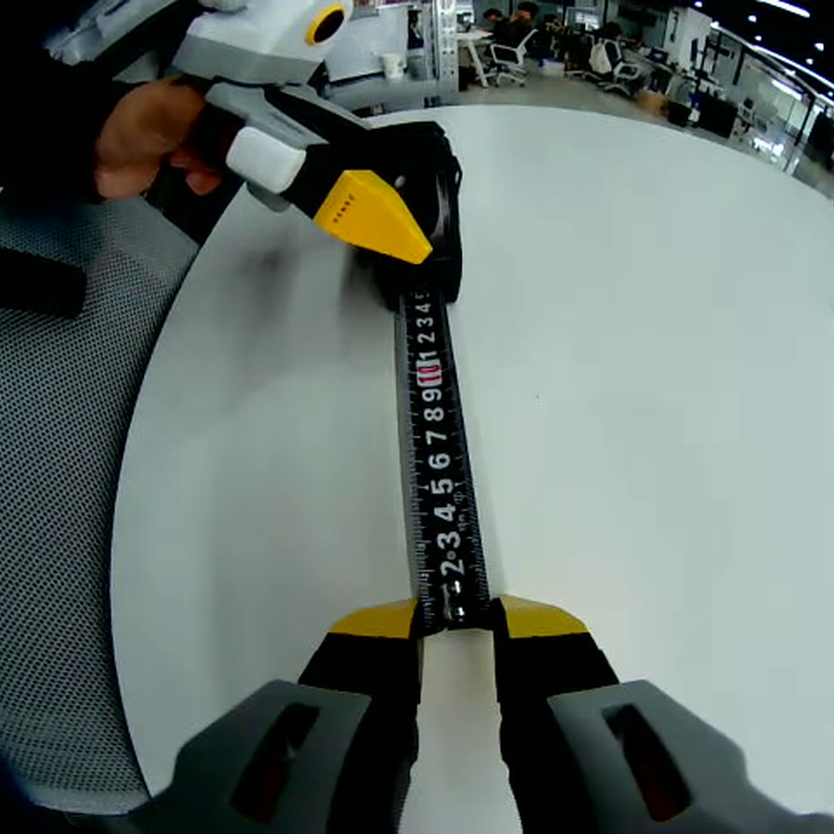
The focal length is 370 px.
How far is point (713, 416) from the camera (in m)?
0.152
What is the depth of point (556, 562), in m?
0.129
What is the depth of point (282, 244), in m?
0.228
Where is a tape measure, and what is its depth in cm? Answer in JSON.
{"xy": [443, 530], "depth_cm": 12.5}
